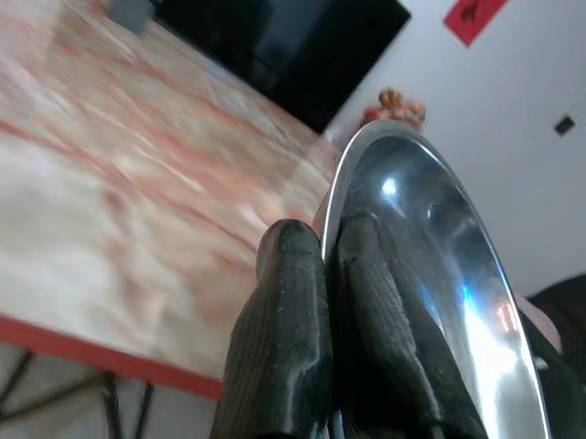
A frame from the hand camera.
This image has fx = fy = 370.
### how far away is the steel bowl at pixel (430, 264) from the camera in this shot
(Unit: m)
0.211 m

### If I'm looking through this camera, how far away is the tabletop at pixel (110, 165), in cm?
30.0 cm

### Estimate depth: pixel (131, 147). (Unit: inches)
13.5 in

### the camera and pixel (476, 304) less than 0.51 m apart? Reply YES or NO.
YES

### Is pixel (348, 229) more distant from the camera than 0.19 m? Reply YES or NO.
NO

